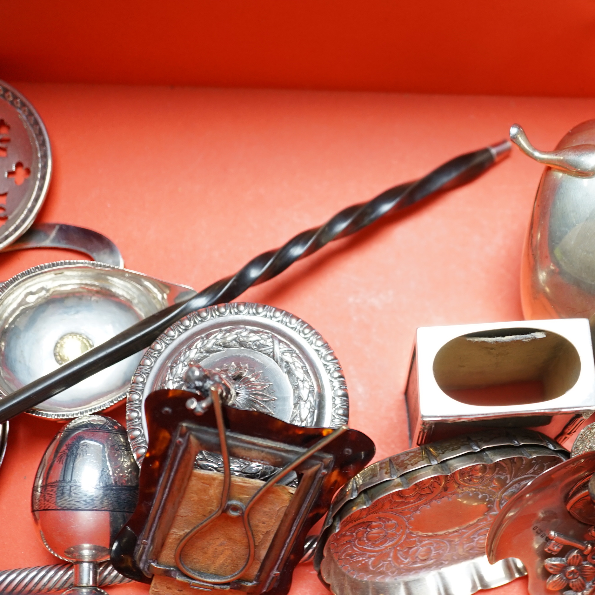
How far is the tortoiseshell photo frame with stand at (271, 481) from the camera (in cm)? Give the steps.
Opposite edges: (199, 367), (199, 585)
Physical size ≈ 5.0 cm
Size in the image = 585 − 367 = 218 px
Focal length ≈ 1300 px
Distance from the camera = focal length × physical size / size in the image = 1300 × 5.0 / 218 = 29.8 cm
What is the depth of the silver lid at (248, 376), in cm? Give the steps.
Opposite edges: (125, 414), (344, 376)
Physical size ≈ 5.5 cm
Size in the image = √((344 − 125)² + (414 − 376)²) = 222 px
Distance from the camera = focal length × physical size / size in the image = 1300 × 5.5 / 222 = 32.2 cm
